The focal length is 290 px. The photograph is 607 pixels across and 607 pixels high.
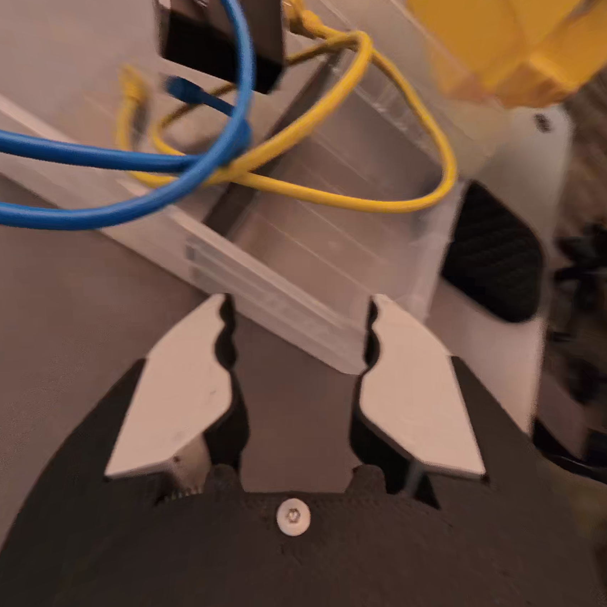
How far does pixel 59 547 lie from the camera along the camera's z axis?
0.156 feet

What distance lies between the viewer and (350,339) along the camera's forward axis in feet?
0.50

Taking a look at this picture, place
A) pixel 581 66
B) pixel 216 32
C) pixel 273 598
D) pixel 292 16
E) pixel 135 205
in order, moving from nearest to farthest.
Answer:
pixel 273 598
pixel 135 205
pixel 216 32
pixel 292 16
pixel 581 66

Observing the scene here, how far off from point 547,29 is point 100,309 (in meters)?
0.30

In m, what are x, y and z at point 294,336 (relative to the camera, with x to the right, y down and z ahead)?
(-0.006, 0.023, 0.194)

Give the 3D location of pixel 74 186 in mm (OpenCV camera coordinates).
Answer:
(-112, -57, 144)

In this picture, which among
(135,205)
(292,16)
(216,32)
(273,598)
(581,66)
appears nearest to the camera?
(273,598)

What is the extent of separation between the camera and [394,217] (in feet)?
0.95

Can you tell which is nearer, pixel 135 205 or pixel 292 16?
pixel 135 205

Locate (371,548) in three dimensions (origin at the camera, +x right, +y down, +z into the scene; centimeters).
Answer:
(1.1, 3.9, 4.4)

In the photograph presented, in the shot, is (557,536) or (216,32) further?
(216,32)

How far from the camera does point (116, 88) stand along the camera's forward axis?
21.5cm

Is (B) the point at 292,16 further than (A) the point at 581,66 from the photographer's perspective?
No

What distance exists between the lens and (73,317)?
0.549 feet

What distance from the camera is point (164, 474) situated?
59 millimetres

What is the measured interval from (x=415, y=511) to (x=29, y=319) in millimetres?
206

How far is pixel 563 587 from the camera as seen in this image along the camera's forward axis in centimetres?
4.3

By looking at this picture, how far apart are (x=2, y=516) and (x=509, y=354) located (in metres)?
0.41

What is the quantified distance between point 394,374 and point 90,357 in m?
0.17

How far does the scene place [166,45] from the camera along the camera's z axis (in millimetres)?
144

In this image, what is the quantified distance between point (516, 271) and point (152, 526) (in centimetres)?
37.8

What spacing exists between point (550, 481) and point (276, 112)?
0.927 ft

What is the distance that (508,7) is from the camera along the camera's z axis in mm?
178
